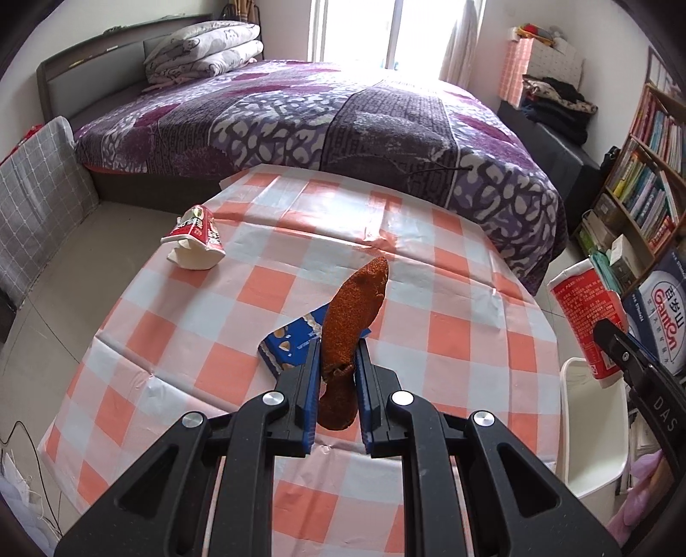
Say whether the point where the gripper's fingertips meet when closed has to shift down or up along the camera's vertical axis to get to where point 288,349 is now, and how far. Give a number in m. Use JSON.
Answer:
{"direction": "down", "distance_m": 0.029}

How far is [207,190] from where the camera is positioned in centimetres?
62.4

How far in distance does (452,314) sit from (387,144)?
337 mm

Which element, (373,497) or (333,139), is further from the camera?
(333,139)

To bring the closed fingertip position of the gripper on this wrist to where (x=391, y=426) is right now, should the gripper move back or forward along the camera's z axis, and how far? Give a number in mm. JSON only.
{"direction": "back", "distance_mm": 63}

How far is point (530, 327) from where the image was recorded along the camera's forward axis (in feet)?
1.003

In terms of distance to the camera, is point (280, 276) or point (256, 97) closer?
point (280, 276)

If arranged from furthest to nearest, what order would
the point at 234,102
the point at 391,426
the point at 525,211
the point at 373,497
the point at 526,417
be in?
the point at 234,102, the point at 525,211, the point at 526,417, the point at 373,497, the point at 391,426

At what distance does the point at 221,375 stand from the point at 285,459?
0.106 metres

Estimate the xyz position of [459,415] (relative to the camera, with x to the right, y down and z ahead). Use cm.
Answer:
(12.9, 13.9, 23.3)

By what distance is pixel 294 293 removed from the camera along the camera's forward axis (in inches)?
12.13

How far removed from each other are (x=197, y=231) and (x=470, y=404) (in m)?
0.377

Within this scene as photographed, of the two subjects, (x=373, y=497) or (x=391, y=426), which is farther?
(x=373, y=497)

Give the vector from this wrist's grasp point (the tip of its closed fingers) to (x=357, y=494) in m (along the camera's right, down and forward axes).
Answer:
(0.018, 0.156, 0.052)

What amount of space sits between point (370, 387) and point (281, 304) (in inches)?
9.01

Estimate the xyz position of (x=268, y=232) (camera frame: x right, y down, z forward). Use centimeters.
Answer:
(-9.6, -7.2, 35.5)

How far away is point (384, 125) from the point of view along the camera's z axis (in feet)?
1.504

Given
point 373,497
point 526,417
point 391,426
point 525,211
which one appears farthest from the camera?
point 525,211

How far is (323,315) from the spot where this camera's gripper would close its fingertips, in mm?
145

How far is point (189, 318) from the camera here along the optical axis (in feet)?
0.900

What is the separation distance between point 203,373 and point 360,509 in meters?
0.206

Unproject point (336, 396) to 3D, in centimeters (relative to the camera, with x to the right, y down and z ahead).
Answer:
(-0.1, 4.8, 10.4)

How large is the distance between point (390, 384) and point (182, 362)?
9.81 inches

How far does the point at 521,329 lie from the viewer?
0.301 metres

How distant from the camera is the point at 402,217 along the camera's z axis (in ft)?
1.333

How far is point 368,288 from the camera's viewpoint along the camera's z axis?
116 mm

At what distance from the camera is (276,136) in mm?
481
